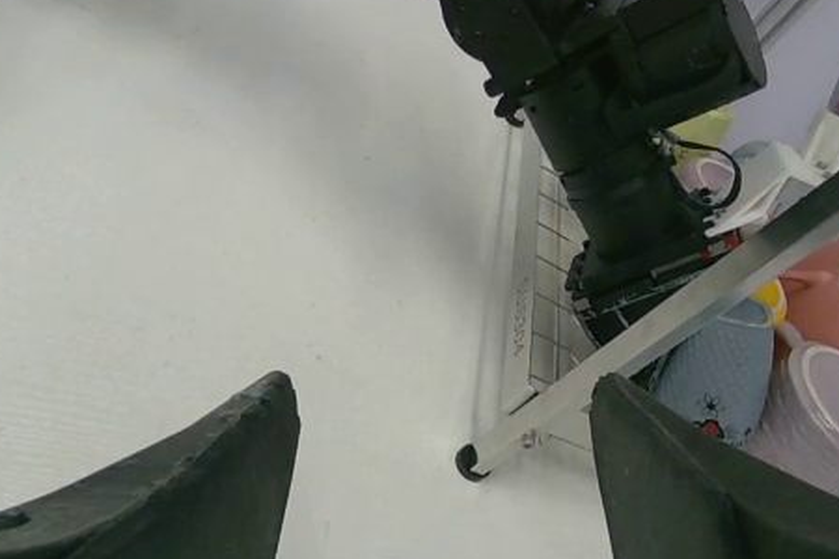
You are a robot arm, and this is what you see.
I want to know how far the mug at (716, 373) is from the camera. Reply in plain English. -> Somewhere near 437 mm.
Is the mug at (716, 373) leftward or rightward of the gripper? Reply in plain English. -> Should be right.
